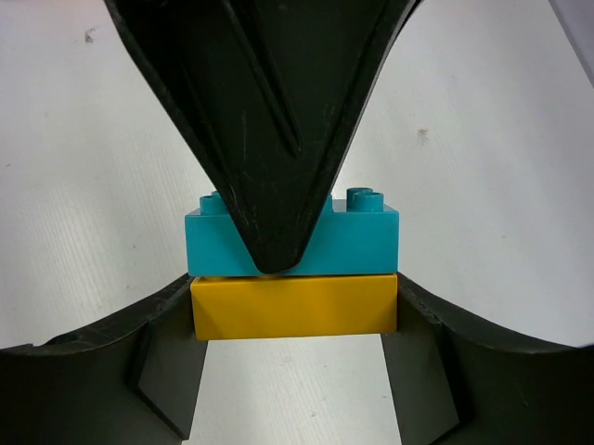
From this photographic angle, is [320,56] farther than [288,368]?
No

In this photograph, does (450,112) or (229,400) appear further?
(450,112)

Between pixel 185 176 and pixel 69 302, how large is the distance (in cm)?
14.6

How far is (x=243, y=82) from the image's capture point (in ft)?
0.275

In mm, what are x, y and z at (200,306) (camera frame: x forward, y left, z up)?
(112, 29, -26)

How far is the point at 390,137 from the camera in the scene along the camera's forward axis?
1.282ft

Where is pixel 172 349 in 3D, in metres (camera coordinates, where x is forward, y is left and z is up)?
(0.101, 0.034, -0.035)

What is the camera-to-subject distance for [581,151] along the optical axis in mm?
433

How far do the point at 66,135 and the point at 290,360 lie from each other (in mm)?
289

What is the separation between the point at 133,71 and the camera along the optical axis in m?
0.355

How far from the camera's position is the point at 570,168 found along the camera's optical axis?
0.425 m

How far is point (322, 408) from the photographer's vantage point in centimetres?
32.3

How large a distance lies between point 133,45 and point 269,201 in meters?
0.047

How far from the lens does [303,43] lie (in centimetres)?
7.9

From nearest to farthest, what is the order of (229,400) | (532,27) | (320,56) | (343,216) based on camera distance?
(320,56) < (343,216) < (229,400) < (532,27)

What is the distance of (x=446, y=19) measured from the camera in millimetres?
438

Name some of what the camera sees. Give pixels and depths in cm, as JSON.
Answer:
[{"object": "yellow rectangular brick", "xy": [292, 306], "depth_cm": 11.2}]

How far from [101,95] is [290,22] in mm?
334
